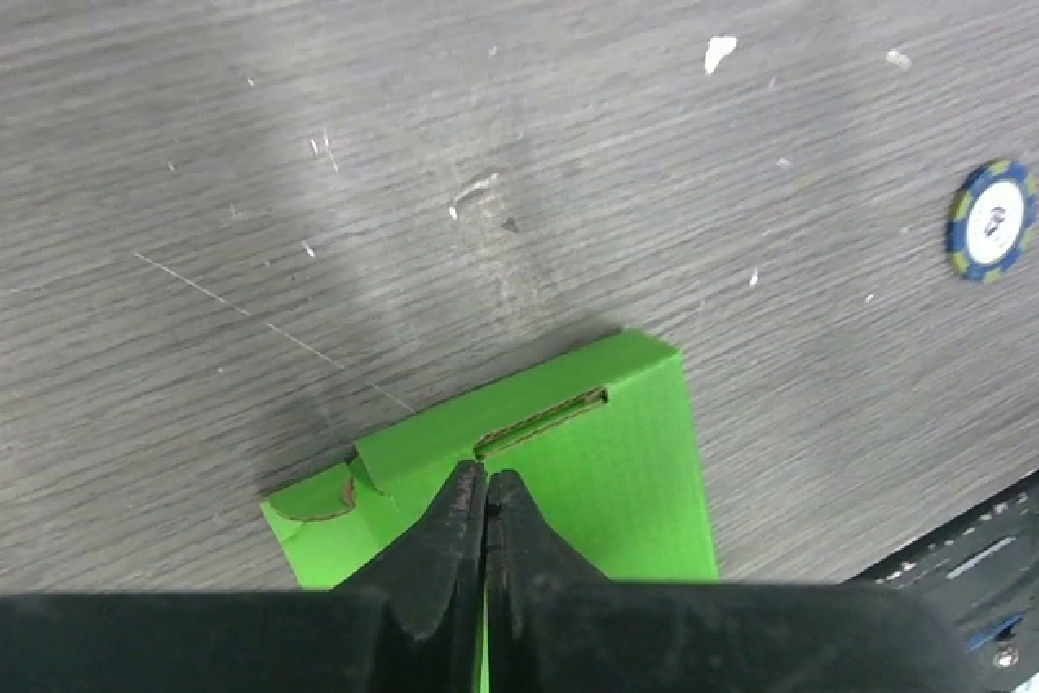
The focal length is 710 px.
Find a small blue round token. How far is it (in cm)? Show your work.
Location: (995, 199)
Opposite edges: (977, 282), (1005, 161)
Apparent size = √((1005 − 977)² + (282 − 161)²) = 124 px
Actual size ≈ 4.0 cm
Depth = focal length × actual size ÷ apparent size = 710 × 4.0 ÷ 124 = 22.9 cm
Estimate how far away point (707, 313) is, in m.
0.203
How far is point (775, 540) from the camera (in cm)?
24.2
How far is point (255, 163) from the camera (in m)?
0.147
